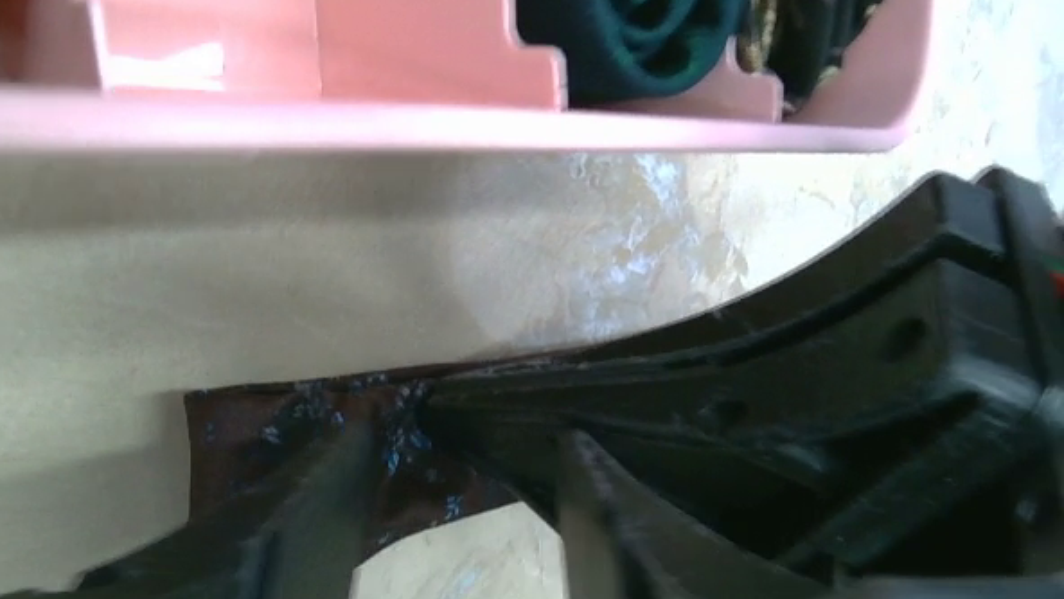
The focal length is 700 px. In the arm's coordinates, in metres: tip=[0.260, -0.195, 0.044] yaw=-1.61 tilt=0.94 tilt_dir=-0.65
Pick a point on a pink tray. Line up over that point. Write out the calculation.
Pink tray: at (139, 18)
Spot straight below the gripper: (393, 415)
Error right in the image ≈ -0.052 m
Error up in the image ≈ 0.084 m
Image right, in the arm's axes = (cos(yaw), sin(yaw)) = (cos(-1.61), sin(-1.61)) = (-0.039, -0.999)
Image up, in the arm's axes = (-sin(yaw), cos(yaw)) = (0.999, -0.039)
Move = error right × image right + error up × image up = -0.052 × (-0.039, -0.999) + 0.084 × (0.999, -0.039) = (0.086, 0.049) m
Target = tip + move = (0.260, -0.195) + (0.086, 0.049) = (0.346, -0.146) m
Length of the move = √(0.086² + 0.049²) = 0.099 m
Lined up before moving (within 0.02 m)? 0.099 ≥ 0.02, so no
